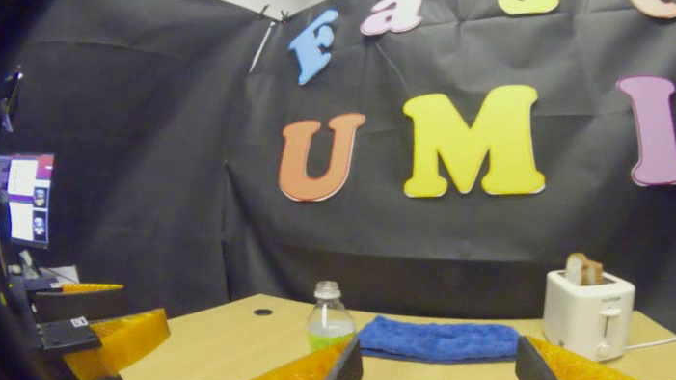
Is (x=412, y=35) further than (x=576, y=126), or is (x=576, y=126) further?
(x=412, y=35)

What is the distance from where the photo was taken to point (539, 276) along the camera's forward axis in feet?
1.82

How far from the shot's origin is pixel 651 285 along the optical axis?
38.9cm

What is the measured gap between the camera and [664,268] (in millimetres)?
368

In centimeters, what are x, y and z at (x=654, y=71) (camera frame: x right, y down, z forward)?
(70.7, -35.7, 39.6)

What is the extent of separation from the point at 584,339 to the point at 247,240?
40.13 inches

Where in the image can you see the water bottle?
(329, 320)

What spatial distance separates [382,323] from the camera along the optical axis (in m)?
0.64

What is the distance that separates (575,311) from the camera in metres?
0.34

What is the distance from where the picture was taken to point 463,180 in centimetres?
69.4

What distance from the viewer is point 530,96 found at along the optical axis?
0.62 m

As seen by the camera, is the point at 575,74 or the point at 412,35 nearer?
the point at 575,74

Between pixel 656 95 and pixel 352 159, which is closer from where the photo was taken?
pixel 656 95

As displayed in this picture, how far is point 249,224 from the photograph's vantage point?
3.460 ft

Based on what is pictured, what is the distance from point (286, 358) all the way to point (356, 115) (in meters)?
0.75

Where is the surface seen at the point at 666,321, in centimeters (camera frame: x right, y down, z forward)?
(70.6, 34.9, 33.4)

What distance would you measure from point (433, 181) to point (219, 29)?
122.4 centimetres

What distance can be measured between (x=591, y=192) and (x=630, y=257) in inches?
7.85
